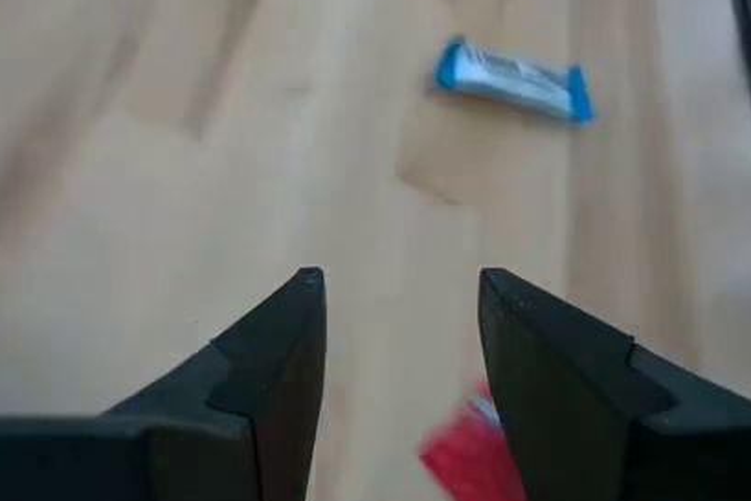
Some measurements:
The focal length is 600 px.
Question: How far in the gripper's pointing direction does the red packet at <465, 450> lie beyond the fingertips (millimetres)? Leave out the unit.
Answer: 81

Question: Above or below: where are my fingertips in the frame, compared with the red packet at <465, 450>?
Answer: above

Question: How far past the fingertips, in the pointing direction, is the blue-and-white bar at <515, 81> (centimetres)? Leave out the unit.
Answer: 21.2

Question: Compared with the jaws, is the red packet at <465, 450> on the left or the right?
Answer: right

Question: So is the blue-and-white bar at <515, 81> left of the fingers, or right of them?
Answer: right

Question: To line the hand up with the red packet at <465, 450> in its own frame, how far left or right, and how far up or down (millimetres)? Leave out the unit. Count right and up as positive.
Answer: [33, -115]

